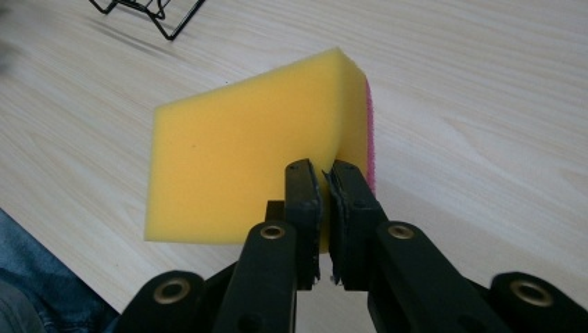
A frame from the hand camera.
[INFO] the foam at x=243, y=167 distance from lens: 14.0 cm
[INFO] camera depth of the surface at x=182, y=232: 16.5 cm
[INFO] rack pixel: x=149, y=14
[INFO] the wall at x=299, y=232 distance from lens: Wall not visible
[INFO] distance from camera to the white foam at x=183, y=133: Not in view
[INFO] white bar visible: NO
[INFO] far object the surface at x=255, y=181 vs the surface at x=483, y=113: The surface at x=483, y=113
